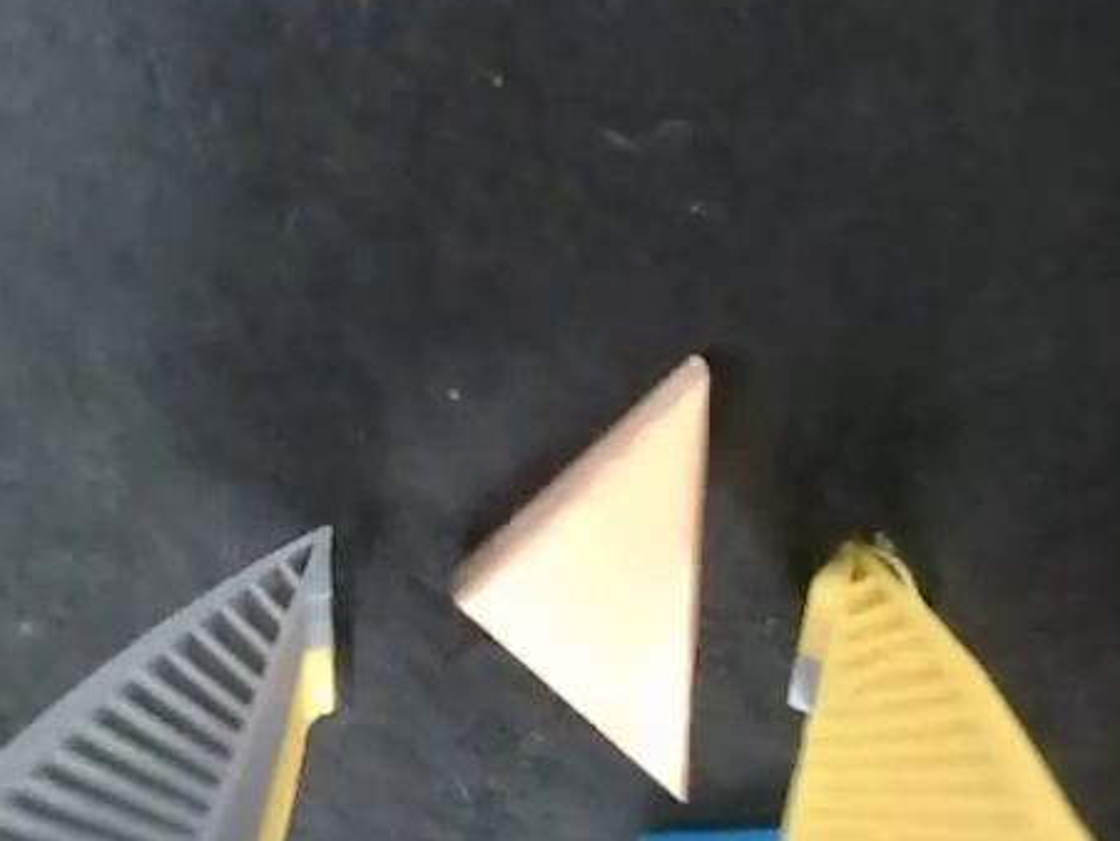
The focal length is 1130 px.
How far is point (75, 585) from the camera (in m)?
0.138
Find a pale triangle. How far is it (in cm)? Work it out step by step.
Location: (603, 580)
Edge pixels: (460, 564), (698, 578)
Apparent span = √((698 − 460)² + (578 − 564)²) = 238 px
True span ≈ 2.6 cm
Distance = focal length × true span / apparent span = 1130 × 2.6 / 238 = 12.3 cm
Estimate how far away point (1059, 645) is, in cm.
12.5
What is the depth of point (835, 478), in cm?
12.2
